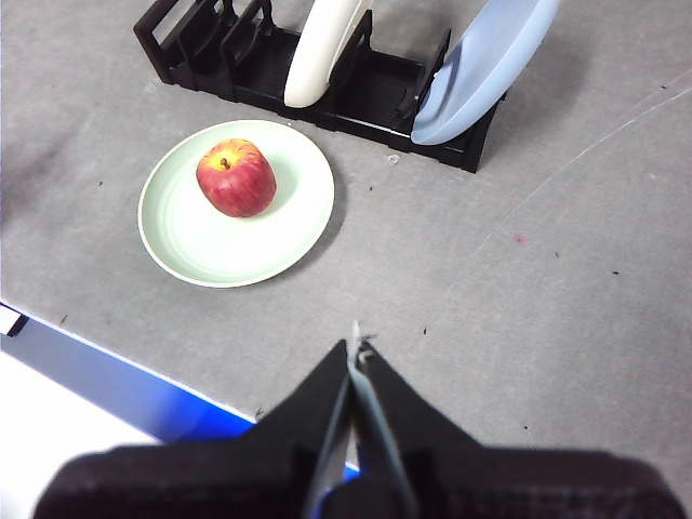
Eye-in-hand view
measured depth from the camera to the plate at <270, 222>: 50.3 cm
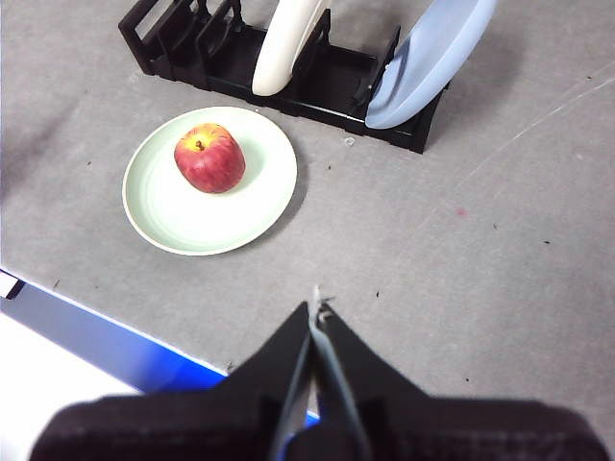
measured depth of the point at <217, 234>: 48.1 cm
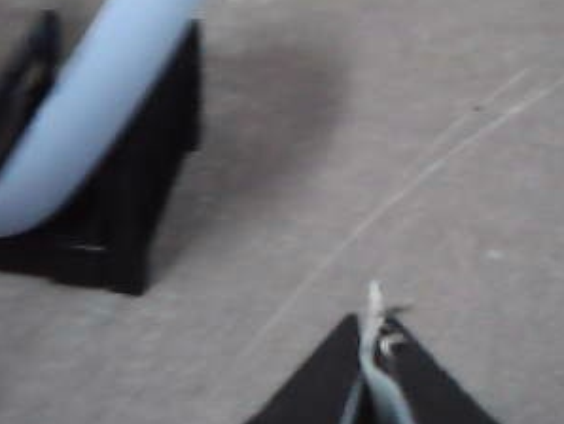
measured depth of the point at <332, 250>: 42.8 cm
